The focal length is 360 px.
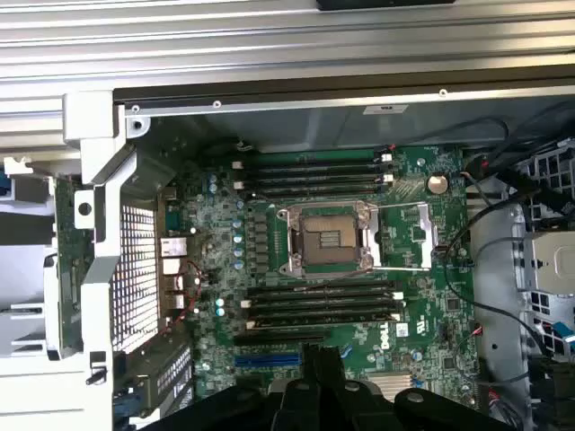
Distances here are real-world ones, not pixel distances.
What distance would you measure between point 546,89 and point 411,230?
0.17m

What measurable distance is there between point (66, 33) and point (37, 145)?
0.13 m

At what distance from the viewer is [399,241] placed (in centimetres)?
35.6

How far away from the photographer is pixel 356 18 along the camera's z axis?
0.39m

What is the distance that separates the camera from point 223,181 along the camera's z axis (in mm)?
361

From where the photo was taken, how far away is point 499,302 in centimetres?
35.6

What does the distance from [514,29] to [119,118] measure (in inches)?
16.69

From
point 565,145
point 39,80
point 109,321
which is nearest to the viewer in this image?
point 109,321

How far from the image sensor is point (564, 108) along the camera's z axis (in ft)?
0.80

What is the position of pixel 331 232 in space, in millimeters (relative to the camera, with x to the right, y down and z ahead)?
(44, 13, 356)

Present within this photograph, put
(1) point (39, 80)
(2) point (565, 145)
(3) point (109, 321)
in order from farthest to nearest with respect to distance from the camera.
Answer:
(1) point (39, 80) > (2) point (565, 145) > (3) point (109, 321)

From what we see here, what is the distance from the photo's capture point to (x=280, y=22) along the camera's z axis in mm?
393

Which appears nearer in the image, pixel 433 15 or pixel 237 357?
pixel 237 357

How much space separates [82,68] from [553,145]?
0.49 metres

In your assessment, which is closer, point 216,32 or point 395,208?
point 395,208

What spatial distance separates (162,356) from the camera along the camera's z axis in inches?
11.23

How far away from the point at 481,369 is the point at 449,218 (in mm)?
157

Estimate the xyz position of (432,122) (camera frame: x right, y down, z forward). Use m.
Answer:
(0.118, -0.079, 0.284)

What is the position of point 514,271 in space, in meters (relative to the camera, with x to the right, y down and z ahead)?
(0.231, 0.053, 0.356)

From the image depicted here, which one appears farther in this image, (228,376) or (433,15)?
(433,15)

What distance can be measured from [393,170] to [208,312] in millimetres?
234

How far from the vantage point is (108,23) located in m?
0.39

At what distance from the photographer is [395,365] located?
1.144 ft
